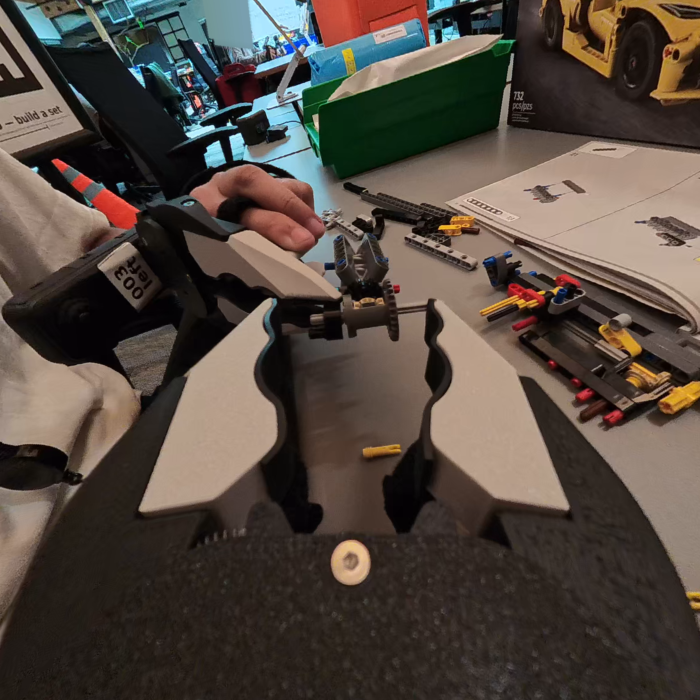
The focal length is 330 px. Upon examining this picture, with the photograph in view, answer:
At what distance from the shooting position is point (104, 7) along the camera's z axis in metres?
4.67

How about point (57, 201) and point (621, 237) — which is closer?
point (621, 237)

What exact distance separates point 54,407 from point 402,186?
1.407 ft

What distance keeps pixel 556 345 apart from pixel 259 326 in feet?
0.58

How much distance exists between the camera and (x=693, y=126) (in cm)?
30.9

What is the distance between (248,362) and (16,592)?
0.20 m

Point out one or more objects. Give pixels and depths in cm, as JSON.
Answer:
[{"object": "table", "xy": [620, 483], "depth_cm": 6.5}, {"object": "small yellow pin", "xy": [381, 451], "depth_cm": 18.4}, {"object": "open booklet", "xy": [602, 213], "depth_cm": 27.3}]

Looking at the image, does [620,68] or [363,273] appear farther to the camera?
[620,68]

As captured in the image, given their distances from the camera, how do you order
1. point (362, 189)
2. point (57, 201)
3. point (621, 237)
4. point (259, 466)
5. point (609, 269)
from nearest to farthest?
point (259, 466), point (609, 269), point (621, 237), point (57, 201), point (362, 189)

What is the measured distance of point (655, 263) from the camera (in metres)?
0.21

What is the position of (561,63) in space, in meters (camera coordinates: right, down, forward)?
(0.260, -0.353, 0.381)

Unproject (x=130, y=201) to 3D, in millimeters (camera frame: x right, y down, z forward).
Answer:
(-2120, -1459, 3173)

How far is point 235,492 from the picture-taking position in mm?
66

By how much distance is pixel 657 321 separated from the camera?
19.9cm

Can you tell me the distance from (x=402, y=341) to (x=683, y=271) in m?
0.18

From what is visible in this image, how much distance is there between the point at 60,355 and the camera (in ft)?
0.62

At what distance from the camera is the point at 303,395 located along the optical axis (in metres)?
0.23

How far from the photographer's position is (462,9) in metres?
1.18
